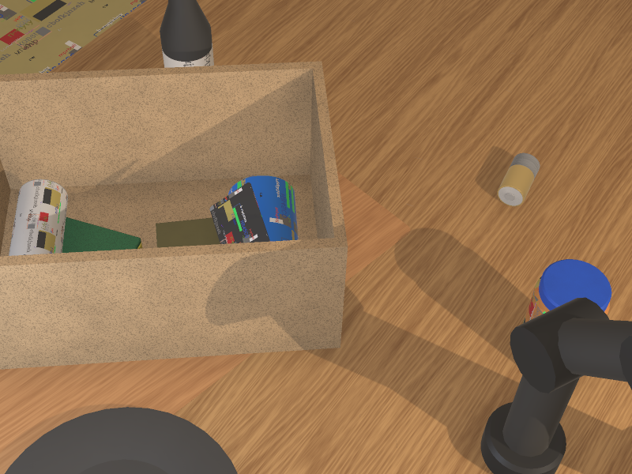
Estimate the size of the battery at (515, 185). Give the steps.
Real size ≈ 6.9 cm
Endpoints: (506, 204), (531, 154)
Size in pixels = sqrt((531 - 506)^2 + (204 - 154)^2) = 56 px
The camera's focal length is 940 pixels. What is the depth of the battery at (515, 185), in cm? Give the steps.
Distance from the camera = focal length * real size / size in pixels = 940 * 6.9 / 56 = 115.8 cm
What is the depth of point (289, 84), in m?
1.034
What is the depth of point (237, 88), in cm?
103.2
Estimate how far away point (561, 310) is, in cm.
76.7
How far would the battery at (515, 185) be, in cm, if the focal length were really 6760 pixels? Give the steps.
Distance from the camera = focal length * real size / size in pixels = 6760 * 6.9 / 56 = 832.9 cm
